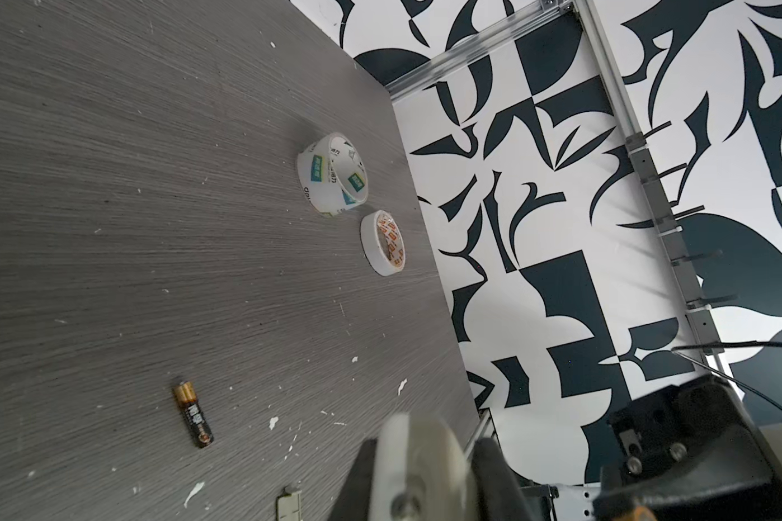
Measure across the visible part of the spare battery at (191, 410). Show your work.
Real size ≈ 4.5 cm
Opposite edges: (179, 382), (206, 446)
Apparent size = √((206 − 179)² + (446 − 382)²) = 69 px
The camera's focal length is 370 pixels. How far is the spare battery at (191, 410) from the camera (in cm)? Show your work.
Distance = focal length × real size / apparent size = 370 × 4.5 / 69 = 24.1 cm
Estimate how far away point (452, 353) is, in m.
0.740
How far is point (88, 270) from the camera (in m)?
0.227
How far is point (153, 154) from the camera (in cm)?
28.7
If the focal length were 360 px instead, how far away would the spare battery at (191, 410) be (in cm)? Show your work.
Distance = focal length × real size / apparent size = 360 × 4.5 / 69 = 23.5 cm
